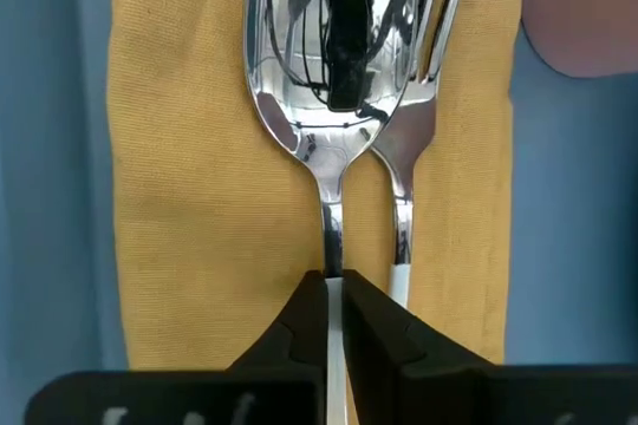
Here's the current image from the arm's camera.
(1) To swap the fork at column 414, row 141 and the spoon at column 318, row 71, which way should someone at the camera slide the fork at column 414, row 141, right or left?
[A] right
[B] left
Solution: [B]
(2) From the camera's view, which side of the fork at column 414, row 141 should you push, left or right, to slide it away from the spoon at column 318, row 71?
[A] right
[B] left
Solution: [B]
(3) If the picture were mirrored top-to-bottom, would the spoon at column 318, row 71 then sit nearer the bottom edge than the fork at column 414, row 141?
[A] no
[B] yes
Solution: [B]
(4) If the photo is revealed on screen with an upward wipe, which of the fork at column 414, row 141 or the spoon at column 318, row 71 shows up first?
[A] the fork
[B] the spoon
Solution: [A]
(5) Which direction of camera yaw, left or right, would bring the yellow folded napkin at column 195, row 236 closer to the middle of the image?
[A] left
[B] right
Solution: [A]
